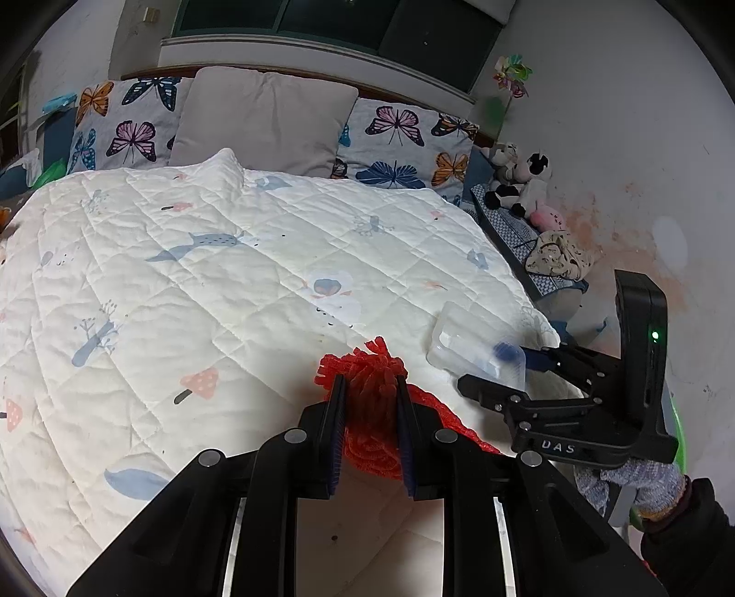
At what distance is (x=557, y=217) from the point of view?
0.952 meters

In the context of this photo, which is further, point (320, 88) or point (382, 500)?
point (320, 88)

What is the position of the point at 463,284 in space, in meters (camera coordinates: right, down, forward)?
(0.109, -0.031, 0.308)

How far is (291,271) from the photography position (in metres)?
0.233

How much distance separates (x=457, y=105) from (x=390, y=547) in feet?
6.963

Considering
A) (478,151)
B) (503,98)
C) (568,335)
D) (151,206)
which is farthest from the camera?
(503,98)

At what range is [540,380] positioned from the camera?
0.800ft

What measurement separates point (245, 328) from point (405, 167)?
0.935 meters

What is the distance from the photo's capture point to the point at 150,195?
239mm

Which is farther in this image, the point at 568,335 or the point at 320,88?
the point at 568,335

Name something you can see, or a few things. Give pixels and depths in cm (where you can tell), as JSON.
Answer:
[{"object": "tray", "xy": [478, 345], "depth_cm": 24.8}, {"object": "red foam net sleeve", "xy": [372, 413]}, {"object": "grey pillow", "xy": [262, 120], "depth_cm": 70.0}, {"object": "white quilt", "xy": [207, 285], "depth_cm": 19.3}]

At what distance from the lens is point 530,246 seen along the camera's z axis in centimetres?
94.4

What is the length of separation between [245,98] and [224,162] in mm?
643

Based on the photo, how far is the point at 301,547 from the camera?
10.6 centimetres

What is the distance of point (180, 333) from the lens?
0.529ft

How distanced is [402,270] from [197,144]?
861 millimetres

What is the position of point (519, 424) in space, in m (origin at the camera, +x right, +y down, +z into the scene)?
(0.088, 0.065, 0.138)

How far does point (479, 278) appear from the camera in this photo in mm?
330
